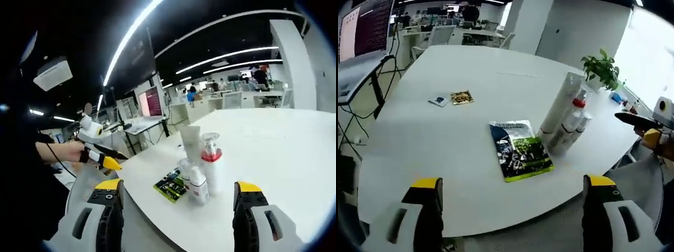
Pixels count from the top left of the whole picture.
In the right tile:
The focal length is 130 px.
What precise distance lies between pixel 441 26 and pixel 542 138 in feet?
5.875

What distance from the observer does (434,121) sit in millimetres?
292

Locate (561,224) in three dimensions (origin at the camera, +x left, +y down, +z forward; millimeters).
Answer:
(-109, 203, 187)

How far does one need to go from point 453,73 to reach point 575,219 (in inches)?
25.43

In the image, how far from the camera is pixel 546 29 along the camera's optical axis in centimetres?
290.2

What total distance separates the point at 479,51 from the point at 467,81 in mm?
523

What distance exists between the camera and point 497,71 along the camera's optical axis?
592 mm

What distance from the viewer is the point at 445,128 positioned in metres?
0.285

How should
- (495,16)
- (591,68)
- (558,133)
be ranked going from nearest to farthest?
(558,133)
(591,68)
(495,16)

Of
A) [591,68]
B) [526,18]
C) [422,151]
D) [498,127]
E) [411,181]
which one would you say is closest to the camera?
[411,181]

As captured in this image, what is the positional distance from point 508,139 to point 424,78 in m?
0.419

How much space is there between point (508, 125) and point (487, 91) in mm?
175

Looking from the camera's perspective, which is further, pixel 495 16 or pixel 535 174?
pixel 495 16

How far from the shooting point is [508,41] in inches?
69.05

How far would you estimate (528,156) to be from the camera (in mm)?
281

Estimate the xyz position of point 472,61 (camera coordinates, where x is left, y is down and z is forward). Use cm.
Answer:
(18.8, -35.2, 63.7)

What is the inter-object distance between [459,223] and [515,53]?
3.882 ft

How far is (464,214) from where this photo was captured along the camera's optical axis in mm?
170

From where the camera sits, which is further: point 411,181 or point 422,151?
point 422,151

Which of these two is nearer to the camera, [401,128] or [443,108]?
[401,128]

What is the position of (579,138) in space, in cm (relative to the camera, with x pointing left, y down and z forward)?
(-23.7, 4.3, 37.3)

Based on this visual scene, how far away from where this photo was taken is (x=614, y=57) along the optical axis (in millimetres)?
1542

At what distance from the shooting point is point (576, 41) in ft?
7.243
